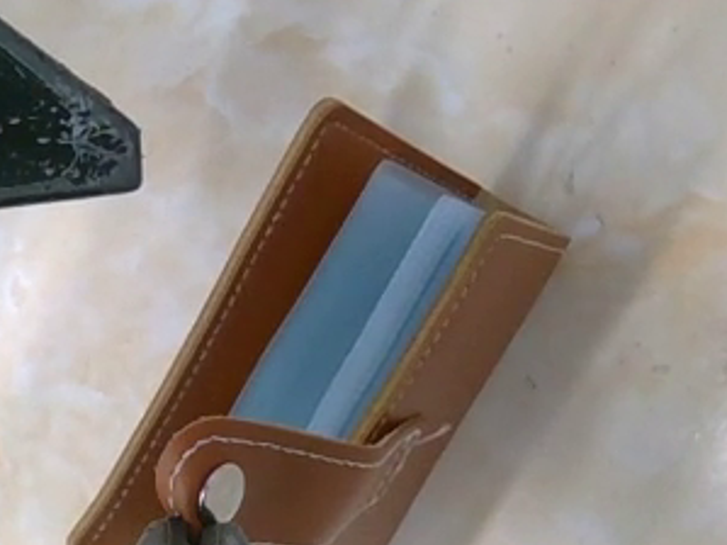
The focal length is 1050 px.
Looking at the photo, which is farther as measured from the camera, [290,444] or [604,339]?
[604,339]

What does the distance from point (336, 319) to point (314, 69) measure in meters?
0.101

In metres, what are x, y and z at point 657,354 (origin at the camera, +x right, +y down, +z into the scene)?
(0.062, 0.018, 0.235)

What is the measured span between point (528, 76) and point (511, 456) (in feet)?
0.289

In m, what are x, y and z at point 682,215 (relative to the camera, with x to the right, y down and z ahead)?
(0.067, -0.011, 0.238)

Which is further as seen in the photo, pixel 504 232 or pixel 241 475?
pixel 504 232

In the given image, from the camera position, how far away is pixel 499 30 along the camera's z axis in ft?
0.864

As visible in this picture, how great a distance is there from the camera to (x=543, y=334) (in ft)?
0.812

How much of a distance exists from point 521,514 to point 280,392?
0.071 metres

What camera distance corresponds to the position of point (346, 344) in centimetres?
20.6

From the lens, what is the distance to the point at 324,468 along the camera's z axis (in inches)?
6.81

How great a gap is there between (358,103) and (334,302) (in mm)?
86

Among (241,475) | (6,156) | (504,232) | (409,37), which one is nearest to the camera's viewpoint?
(241,475)

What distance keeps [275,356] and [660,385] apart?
0.085 m

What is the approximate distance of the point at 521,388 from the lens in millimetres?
247

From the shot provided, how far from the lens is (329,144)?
7.90 inches

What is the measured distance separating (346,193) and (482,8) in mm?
82

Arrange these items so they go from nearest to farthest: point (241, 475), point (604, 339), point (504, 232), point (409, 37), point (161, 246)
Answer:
point (241, 475) < point (504, 232) < point (604, 339) < point (409, 37) < point (161, 246)

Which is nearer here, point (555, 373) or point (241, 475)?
point (241, 475)

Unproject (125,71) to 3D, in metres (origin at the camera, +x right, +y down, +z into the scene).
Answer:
(-0.072, -0.060, 0.316)

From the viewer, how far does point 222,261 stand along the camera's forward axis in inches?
11.45

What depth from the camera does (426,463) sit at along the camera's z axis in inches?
9.78

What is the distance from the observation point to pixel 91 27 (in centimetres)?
32.5
